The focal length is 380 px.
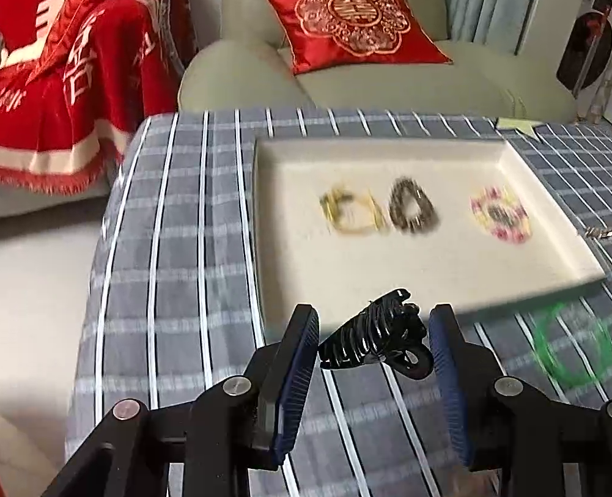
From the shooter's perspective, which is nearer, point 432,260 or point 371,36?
point 432,260

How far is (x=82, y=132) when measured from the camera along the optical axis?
69.9cm

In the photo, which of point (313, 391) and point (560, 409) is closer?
point (560, 409)

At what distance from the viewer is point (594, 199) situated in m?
0.371

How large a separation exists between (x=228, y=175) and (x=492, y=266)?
0.261 meters

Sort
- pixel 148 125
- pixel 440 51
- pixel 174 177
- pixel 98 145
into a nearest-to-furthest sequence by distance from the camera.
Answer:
pixel 174 177
pixel 148 125
pixel 98 145
pixel 440 51

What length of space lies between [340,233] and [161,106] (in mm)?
641

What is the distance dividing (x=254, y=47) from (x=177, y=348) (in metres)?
0.779

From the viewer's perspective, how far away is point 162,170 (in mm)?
362

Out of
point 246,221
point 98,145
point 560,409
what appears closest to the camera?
point 560,409

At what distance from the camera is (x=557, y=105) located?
2.421 feet

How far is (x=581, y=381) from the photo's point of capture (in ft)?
0.713

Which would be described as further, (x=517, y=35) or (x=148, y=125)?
(x=517, y=35)

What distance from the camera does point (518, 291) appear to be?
27.5 cm

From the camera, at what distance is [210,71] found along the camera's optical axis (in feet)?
2.192

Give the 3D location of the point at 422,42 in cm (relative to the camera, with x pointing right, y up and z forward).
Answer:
(29.1, 54.3, 85.2)

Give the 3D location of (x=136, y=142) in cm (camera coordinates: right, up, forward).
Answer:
(-20.5, 11.9, 40.5)

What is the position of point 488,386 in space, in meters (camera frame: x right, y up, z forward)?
(0.039, -0.031, 0.072)

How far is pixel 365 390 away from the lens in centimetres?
22.7

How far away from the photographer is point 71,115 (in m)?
0.668

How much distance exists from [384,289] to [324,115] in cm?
26.9

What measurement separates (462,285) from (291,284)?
0.133 m
